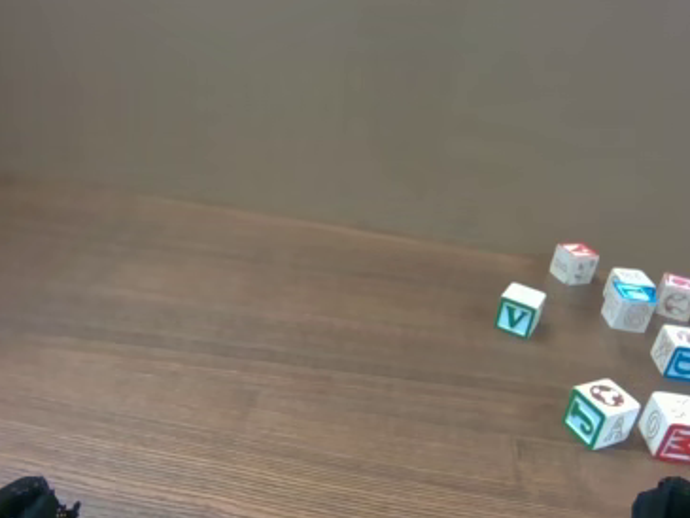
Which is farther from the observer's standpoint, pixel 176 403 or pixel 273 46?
pixel 273 46

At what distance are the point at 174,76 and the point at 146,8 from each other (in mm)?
63

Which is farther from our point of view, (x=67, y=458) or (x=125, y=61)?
(x=125, y=61)

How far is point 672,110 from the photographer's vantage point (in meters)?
0.55

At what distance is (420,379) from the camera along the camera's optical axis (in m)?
0.41

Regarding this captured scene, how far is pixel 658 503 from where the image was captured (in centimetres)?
9.1

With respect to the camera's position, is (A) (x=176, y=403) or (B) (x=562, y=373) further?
(B) (x=562, y=373)

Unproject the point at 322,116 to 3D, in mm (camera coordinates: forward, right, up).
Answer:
(596, -21, 136)

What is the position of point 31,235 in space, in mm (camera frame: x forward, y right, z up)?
(535, -270, 20)

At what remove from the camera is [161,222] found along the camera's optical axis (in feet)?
1.93

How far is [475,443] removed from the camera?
14.37 inches

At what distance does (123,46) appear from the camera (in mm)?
595

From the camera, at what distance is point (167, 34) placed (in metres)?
0.58

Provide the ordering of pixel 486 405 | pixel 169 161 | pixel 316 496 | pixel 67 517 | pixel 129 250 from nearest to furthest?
pixel 67 517, pixel 316 496, pixel 486 405, pixel 129 250, pixel 169 161

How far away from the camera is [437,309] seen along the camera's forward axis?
502 millimetres

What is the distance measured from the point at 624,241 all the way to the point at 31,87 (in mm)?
612

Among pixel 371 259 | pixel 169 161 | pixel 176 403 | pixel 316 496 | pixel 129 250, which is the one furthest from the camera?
pixel 169 161

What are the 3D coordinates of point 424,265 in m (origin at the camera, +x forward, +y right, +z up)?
(0.571, 0.074, -0.007)

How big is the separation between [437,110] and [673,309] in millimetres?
279

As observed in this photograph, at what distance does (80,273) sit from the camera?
489mm

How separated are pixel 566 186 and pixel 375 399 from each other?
0.32m

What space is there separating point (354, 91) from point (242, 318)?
0.824 ft

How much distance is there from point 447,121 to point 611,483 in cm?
35.5
